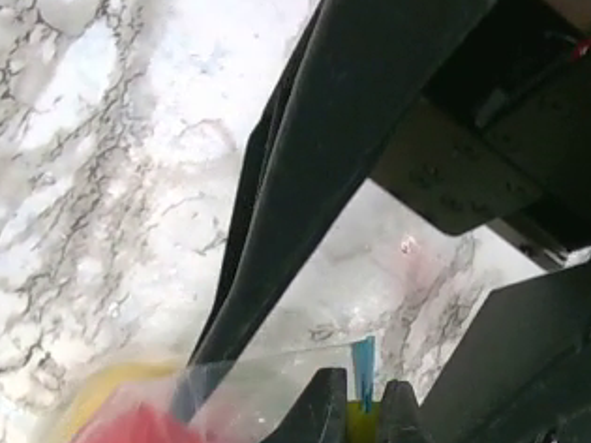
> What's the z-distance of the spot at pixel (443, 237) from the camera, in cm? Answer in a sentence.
The distance from the camera to the spot at pixel (443, 237) is 41.5 cm.
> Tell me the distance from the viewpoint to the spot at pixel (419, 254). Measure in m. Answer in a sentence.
Relative to the camera, the spot at pixel (419, 254) sits at a depth of 0.409 m.
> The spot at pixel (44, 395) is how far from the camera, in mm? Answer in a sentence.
The camera is separated from the spot at pixel (44, 395) by 341 mm.
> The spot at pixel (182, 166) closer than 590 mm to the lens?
yes
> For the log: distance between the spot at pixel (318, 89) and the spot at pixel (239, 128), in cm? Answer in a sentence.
As the crow flies, the spot at pixel (318, 89) to the spot at pixel (239, 128) is 27.3 cm.
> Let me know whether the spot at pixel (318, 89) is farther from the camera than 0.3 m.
no
